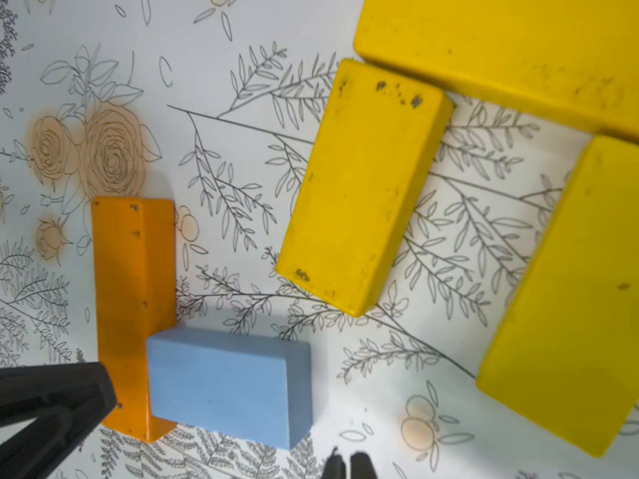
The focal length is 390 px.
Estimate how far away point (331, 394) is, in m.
0.129
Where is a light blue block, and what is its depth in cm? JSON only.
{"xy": [227, 382], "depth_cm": 12.8}
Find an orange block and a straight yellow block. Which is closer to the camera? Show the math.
Orange block: at (131, 224), depth ~ 13.9 cm
Straight yellow block: at (388, 114), depth ~ 9.8 cm
Compare the depths: 9.8 < 13.9
Closer to the camera: straight yellow block
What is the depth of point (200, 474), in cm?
15.8
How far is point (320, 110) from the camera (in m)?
0.122
